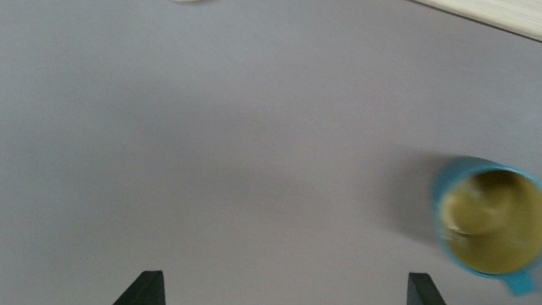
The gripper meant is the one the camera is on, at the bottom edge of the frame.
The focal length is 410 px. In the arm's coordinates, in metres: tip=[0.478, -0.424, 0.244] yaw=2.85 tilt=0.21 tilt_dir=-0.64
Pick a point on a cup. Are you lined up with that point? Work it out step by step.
Cup: at (496, 227)
Spot straight below the gripper: (352, 198)
Gap right in the image ≈ 0.130 m
Gap up in the image ≈ -0.024 m
Image right, in the arm's axes = (cos(yaw), sin(yaw)) = (cos(2.85), sin(2.85)) = (-0.958, 0.287)
Image up, in the arm's axes = (-sin(yaw), cos(yaw)) = (-0.287, -0.958)
Move = gap right × image right + gap up × image up = 0.130 × (-0.958, 0.287) + (-0.024) × (-0.287, -0.958) = (-0.118, 0.060) m
Goal = tip + move = (0.478, -0.424) + (-0.118, 0.060) = (0.360, -0.364) m
Length of the move = √((-0.118)² + 0.060²) = 0.132 m
Lined up (within 0.02 m)? 0.132 ≥ 0.02, so no
